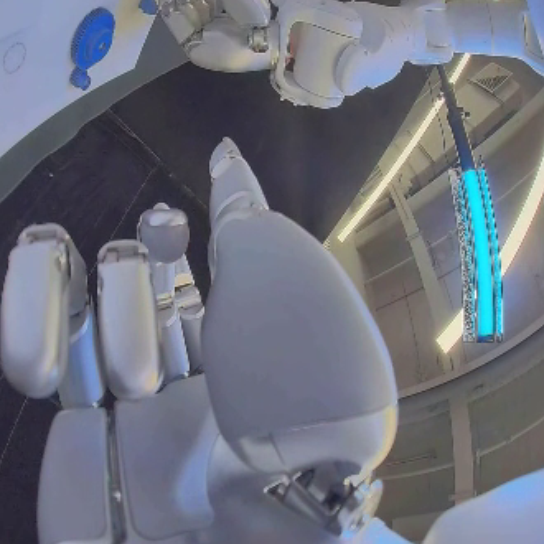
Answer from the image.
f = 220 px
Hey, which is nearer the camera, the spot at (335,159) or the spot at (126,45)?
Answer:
The spot at (126,45)
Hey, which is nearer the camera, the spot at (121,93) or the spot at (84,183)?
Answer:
The spot at (121,93)
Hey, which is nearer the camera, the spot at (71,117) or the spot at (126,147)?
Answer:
The spot at (71,117)
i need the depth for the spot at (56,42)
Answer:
About 9.2 cm
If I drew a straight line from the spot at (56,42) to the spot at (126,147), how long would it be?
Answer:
About 63.3 cm
